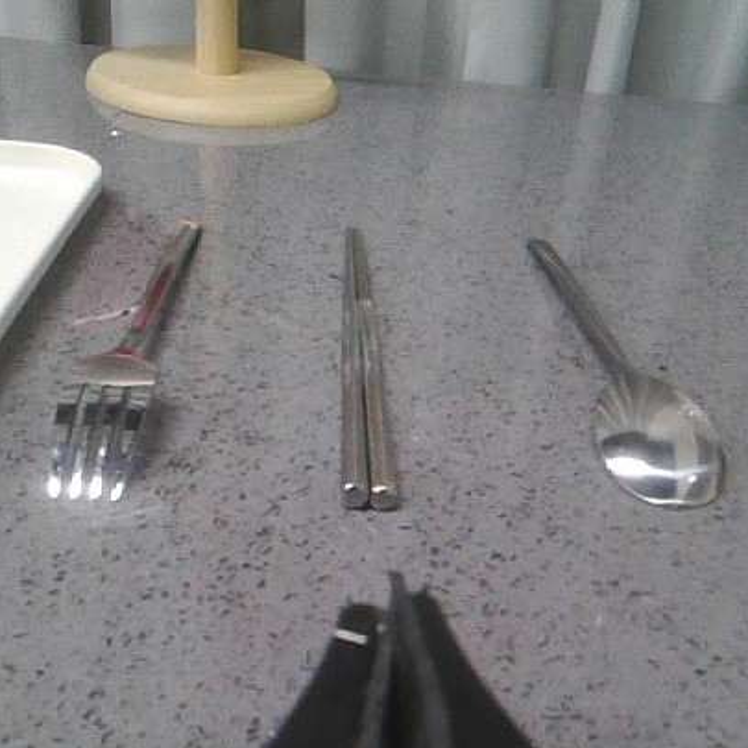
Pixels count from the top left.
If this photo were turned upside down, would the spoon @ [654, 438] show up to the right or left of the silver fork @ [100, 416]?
left
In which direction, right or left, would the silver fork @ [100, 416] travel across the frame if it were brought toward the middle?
right
